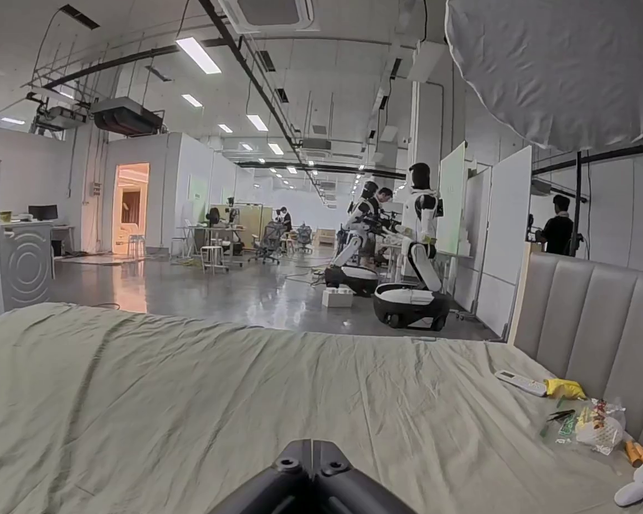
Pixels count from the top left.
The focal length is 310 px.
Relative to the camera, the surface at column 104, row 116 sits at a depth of five hundred thirty-nine centimetres.
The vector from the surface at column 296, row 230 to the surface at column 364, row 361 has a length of six hundred thirty-two centimetres.
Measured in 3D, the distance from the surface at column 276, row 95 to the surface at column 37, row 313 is seven hundred fifty-five centimetres.
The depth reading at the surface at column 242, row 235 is six hundred sixty centimetres.
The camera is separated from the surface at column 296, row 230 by seven hundred one centimetres.
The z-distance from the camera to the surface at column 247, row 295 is three hundred eighty-one centimetres.
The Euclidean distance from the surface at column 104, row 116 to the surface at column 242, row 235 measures four hundred eighteen centimetres.
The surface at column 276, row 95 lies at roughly seven hundred fourteen centimetres from the camera.
